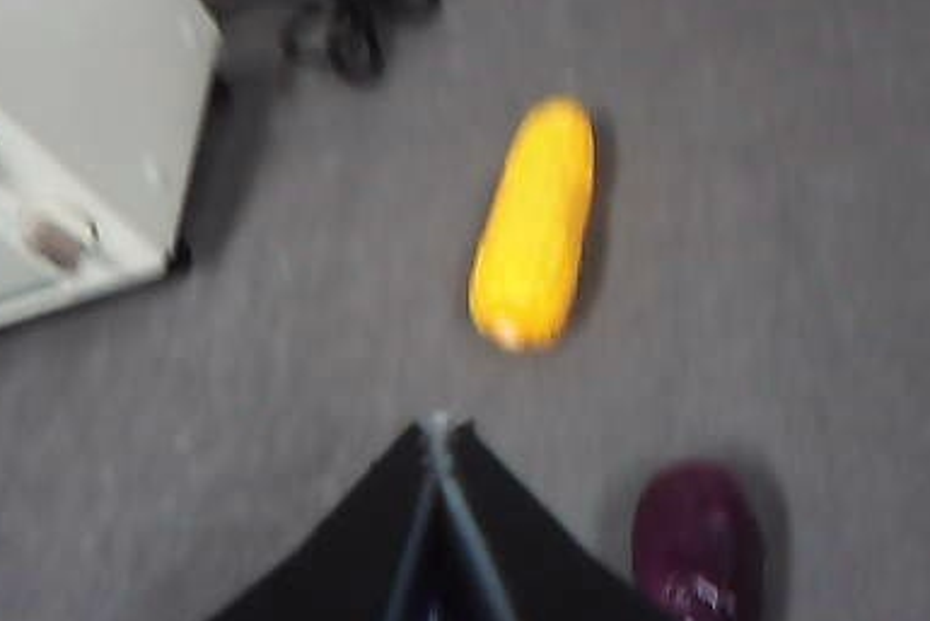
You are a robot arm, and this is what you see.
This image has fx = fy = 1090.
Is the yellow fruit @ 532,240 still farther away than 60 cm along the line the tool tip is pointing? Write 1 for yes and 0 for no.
0
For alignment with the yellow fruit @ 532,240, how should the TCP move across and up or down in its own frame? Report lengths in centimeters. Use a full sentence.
The alignment correction needed for the yellow fruit @ 532,240 in the end effector's frame is 3.8 cm right and 9.7 cm down.
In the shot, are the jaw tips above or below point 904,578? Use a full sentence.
The jaw tips appear above point 904,578 in the shot.
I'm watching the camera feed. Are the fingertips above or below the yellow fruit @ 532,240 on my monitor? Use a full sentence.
In the shot, the fingertips are below the yellow fruit @ 532,240.
